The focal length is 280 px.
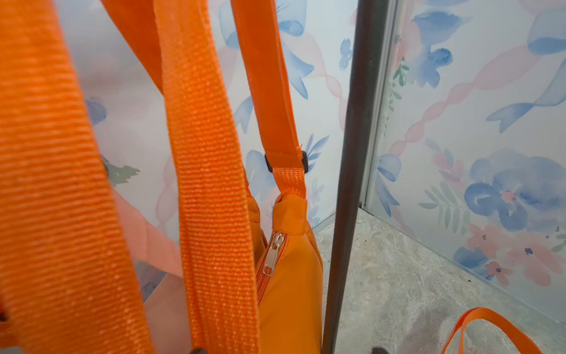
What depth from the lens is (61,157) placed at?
60 mm

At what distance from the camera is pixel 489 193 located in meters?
0.489

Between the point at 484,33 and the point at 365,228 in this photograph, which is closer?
the point at 484,33

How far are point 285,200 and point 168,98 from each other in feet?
0.509

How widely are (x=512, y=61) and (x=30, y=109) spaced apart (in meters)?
0.538

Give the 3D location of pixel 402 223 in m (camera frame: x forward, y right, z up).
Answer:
(0.666, 0.291, -0.108)

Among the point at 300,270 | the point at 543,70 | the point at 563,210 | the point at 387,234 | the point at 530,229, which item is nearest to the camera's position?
the point at 300,270

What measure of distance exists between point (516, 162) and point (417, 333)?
0.989ft

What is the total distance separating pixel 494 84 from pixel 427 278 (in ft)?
1.056

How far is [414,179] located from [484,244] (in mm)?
176

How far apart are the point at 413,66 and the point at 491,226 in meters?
0.313

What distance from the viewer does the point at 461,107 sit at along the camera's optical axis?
48.0 cm

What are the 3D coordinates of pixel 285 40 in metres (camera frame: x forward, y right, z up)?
(0.419, 0.004, 0.182)

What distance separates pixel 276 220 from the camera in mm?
236

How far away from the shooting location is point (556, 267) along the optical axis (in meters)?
0.442

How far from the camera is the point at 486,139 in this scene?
465 millimetres

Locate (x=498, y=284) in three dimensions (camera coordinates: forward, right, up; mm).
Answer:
(529, 431, -203)

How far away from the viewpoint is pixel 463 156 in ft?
1.650

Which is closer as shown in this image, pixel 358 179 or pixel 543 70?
pixel 358 179

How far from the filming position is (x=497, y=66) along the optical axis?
42.4 cm

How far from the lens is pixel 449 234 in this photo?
22.62 inches

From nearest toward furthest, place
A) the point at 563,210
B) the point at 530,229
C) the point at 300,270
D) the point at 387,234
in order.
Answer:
the point at 300,270, the point at 563,210, the point at 530,229, the point at 387,234

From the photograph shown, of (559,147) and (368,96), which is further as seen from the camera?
(559,147)
